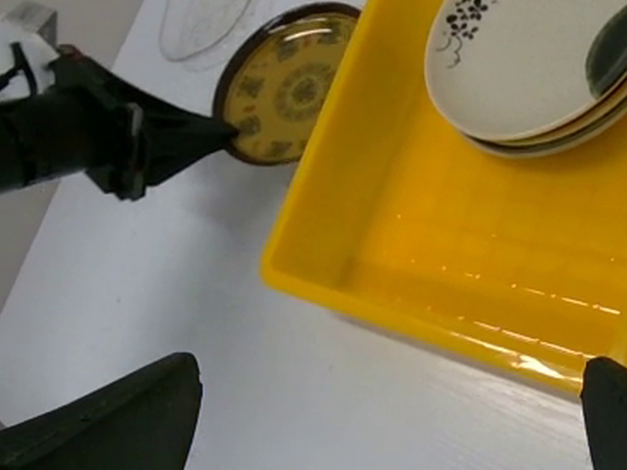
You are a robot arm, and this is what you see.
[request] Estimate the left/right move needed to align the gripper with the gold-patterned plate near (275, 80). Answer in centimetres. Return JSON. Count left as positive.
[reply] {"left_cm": 11.0}
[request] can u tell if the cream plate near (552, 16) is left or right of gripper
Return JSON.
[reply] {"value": "right"}
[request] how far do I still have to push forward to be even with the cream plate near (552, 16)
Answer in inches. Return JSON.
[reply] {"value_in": 11.7}
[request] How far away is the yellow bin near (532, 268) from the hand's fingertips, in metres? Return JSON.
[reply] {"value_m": 0.250}
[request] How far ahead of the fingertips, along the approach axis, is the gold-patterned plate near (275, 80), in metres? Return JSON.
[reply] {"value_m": 0.395}
